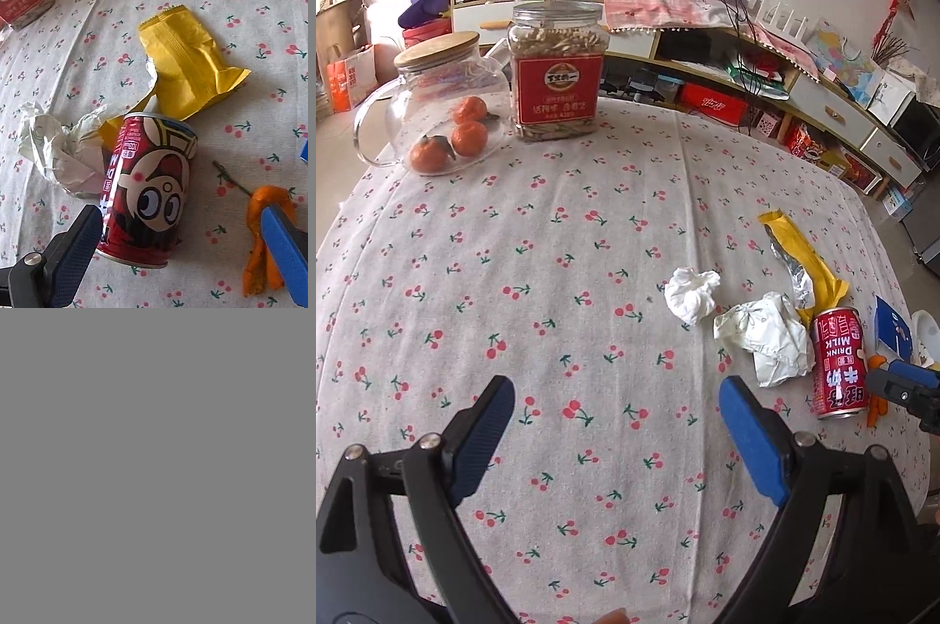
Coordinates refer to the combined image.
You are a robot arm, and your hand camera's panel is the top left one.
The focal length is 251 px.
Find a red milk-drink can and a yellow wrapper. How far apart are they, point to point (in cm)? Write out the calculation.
Red milk-drink can: pixel (149, 190), depth ≈ 13.0 cm
Yellow wrapper: pixel (189, 60), depth ≈ 19.0 cm
Offset across the image ≈ 9.3 cm
Depth offset = 19.0 - 13.0 = 6.0 cm
Straight-line distance = √(offset across the image² + depth offset²) = √(9.3² + 6.0²) = 11.1 cm
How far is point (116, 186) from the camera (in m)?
0.133
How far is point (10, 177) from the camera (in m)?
0.214
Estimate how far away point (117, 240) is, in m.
0.123
